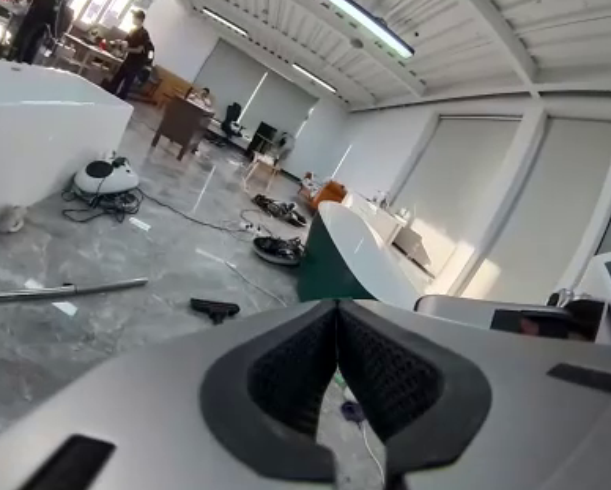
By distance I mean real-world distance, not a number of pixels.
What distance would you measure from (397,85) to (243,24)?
3.65 metres

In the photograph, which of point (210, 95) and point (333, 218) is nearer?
point (333, 218)

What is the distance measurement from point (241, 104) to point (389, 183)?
3991mm

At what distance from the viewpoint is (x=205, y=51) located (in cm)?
431.6

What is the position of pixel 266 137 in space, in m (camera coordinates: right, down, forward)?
(-0.985, -2.539, 5.357)

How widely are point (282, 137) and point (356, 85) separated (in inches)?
85.04

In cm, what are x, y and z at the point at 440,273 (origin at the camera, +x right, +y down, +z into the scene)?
(135.0, 33.8, 224.8)

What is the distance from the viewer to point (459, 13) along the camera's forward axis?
1.31 m

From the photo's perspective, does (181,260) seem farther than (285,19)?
No

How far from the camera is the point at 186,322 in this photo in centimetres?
112.9

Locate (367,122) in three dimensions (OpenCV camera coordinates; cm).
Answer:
(144.4, -285.6, 495.3)

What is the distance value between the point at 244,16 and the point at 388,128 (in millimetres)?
3865

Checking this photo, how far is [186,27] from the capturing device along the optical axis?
3.99m

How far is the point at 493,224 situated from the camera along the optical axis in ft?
6.16

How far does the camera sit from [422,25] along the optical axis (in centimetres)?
175.8

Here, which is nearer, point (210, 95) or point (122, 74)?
point (122, 74)

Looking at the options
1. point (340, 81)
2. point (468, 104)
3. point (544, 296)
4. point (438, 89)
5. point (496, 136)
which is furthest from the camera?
point (340, 81)

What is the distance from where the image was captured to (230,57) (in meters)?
4.40

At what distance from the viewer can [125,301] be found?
39.23 inches

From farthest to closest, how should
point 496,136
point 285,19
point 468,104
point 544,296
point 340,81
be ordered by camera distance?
1. point 340,81
2. point 285,19
3. point 468,104
4. point 496,136
5. point 544,296

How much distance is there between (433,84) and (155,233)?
4053 millimetres

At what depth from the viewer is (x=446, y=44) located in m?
1.85

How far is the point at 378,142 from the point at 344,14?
2.48 meters
